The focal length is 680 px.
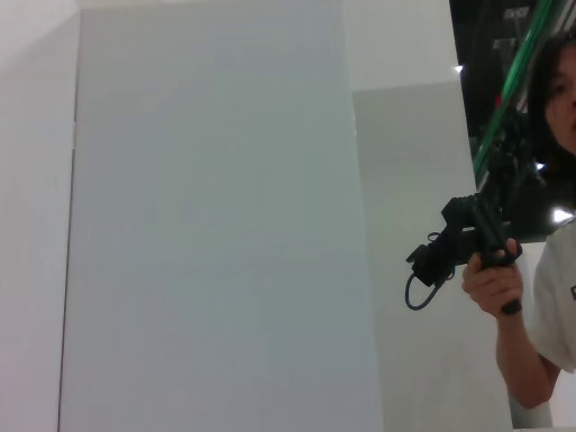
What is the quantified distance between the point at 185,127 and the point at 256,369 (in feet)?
1.153

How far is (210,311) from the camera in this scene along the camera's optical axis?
0.861 m

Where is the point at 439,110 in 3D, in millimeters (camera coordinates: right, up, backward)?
(471, 329, -2138)

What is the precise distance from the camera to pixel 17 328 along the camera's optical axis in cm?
75.8

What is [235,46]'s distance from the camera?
997mm

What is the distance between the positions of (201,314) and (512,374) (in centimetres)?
60.1

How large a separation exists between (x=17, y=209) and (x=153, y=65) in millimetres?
318

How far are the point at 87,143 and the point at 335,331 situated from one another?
1.425ft

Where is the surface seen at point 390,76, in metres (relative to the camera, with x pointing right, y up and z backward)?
(0.328, 0.448, -2.200)

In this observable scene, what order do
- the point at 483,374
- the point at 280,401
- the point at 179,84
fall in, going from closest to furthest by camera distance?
the point at 280,401
the point at 179,84
the point at 483,374

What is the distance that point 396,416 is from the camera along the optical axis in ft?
6.109

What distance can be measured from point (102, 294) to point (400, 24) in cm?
166.7

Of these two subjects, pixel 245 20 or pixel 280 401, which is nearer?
pixel 280 401

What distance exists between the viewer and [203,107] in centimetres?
96.6

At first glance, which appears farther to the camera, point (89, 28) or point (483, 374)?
point (483, 374)

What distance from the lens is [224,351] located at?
843 mm

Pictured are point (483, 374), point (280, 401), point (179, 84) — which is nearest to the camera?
point (280, 401)

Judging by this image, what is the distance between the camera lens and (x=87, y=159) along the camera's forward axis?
0.948 meters

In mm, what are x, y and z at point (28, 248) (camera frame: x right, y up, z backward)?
(-304, -38, -803)

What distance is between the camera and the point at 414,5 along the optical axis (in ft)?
7.419

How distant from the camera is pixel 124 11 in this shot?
1.036 m

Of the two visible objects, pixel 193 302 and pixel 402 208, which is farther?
pixel 402 208

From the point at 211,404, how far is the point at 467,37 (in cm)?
487.8
